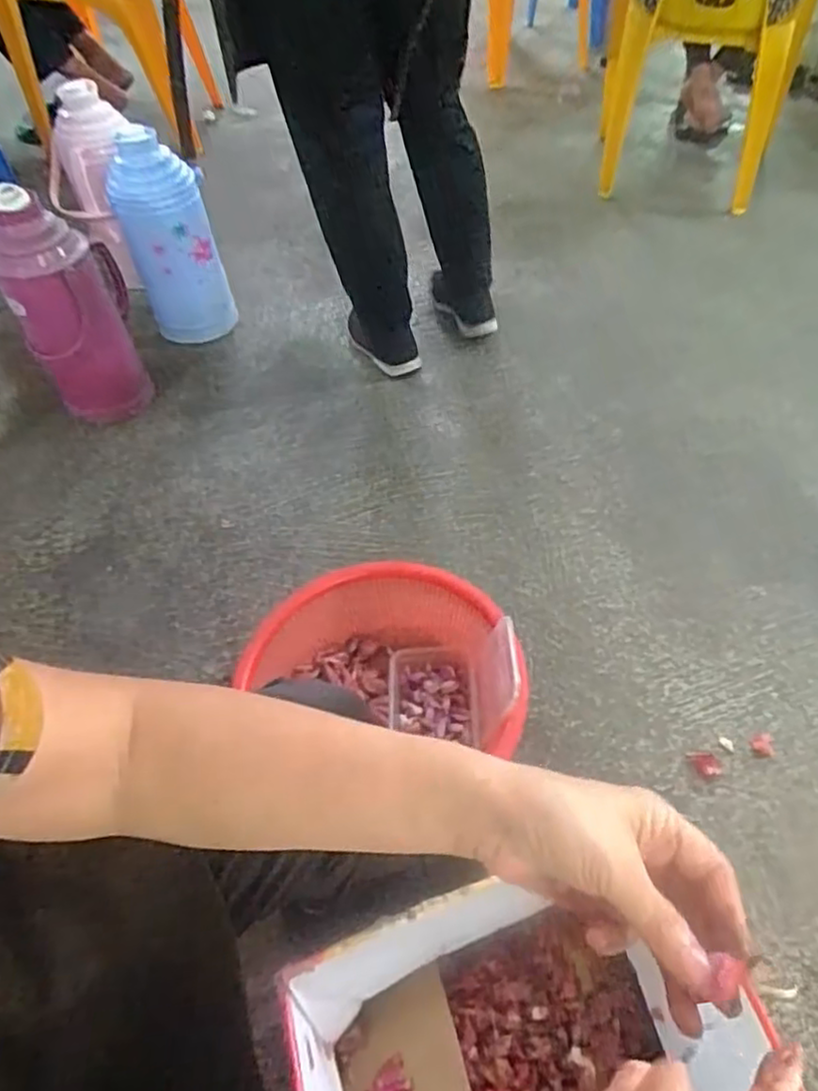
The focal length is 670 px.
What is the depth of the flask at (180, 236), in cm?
128.8
